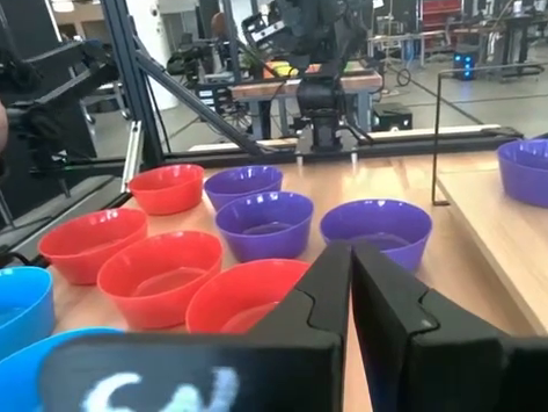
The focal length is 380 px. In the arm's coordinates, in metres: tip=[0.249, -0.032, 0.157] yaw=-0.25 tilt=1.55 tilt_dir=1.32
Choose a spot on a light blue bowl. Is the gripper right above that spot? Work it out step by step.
Light blue bowl: pixel (2, 390)
Spot straight below the gripper: below the picture
Gap right in the picture ≈ -0.272 m
Gap up in the picture ≈ 0.129 m
Picture right, in the arm's axes = (cos(yaw), sin(yaw)) = (cos(-0.25), sin(-0.25)) = (0.969, -0.247)
Picture up, in the arm's axes = (-sin(yaw), cos(yaw)) = (0.247, 0.969)
Move = gap right * picture right + gap up * picture up = -0.272 * (0.969, -0.247) + 0.129 * (0.247, 0.969) = (-0.232, 0.192) m
New position = tip + move = (0.249, -0.032) + (-0.232, 0.192) = (0.017, 0.160) m
Length of the move = sqrt((-0.232)^2 + 0.192^2) = 0.301 m
Lined up (within 0.02 m)? 0.301 >= 0.02, so no
